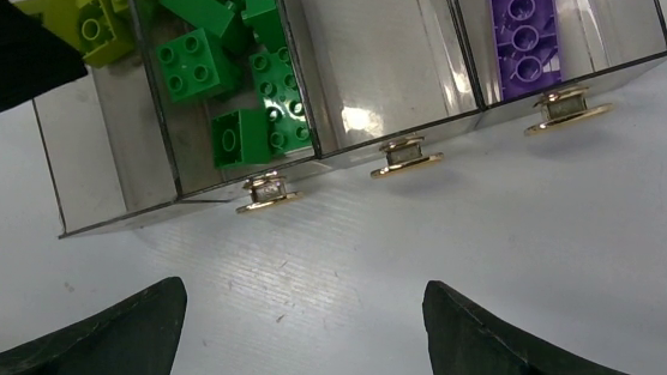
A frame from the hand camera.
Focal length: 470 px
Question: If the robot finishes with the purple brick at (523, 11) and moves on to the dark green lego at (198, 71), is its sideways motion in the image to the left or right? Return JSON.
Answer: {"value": "left"}

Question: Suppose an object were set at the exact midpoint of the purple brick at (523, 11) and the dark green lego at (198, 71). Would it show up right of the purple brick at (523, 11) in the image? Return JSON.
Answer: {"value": "no"}

